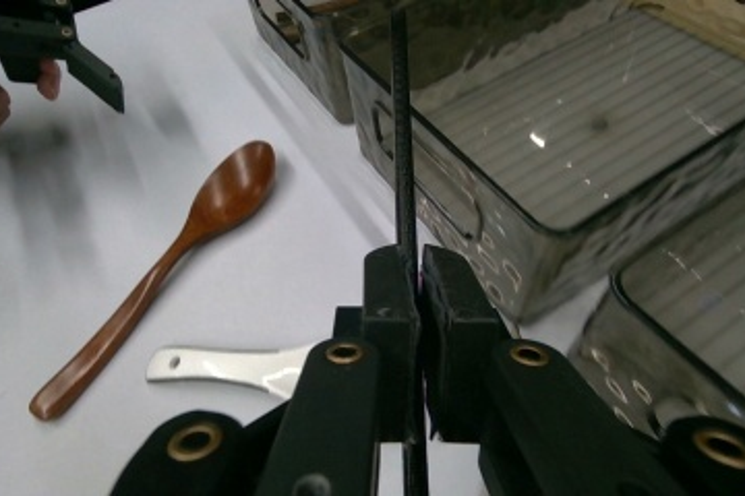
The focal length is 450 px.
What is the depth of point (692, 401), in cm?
12.8
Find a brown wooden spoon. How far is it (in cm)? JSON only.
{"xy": [236, 187], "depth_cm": 26.0}
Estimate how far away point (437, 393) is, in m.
0.076
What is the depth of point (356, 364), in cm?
6.7
